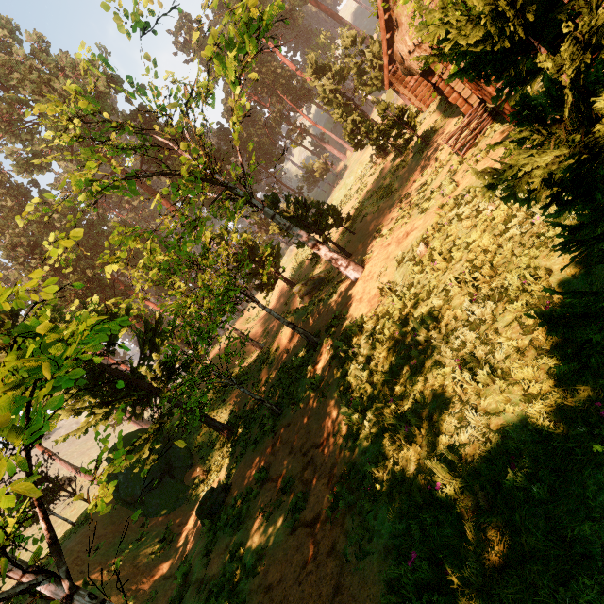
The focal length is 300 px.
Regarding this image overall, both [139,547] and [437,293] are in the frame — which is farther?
[139,547]

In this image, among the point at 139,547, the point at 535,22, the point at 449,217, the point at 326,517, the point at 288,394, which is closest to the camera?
the point at 535,22

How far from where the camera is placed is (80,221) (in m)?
41.0

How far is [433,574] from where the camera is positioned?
331cm

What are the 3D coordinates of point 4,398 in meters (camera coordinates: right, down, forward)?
(-2.48, 0.80, 2.51)

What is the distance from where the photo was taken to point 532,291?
4.71 m

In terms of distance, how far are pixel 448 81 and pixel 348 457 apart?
701 centimetres

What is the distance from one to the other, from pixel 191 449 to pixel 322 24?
102 metres

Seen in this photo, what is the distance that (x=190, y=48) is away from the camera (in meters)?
51.5

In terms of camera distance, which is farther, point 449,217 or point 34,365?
point 449,217

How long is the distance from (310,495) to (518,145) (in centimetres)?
805

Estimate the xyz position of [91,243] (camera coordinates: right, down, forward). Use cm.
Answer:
(-2844, -795, 4072)

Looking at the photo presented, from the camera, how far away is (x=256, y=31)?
10.0 metres

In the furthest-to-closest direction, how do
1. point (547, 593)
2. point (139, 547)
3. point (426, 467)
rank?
point (139, 547) → point (426, 467) → point (547, 593)

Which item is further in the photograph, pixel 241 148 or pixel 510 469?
pixel 241 148

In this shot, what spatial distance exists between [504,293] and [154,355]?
42.1 feet

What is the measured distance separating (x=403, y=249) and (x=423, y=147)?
1067cm

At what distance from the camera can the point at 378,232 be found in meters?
16.4

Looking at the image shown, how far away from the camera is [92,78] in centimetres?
3406

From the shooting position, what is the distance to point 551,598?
2.40 meters

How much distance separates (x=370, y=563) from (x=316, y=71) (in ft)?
137

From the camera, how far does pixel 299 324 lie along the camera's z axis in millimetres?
17531

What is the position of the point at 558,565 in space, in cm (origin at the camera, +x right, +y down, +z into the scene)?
(210, 216, 248)
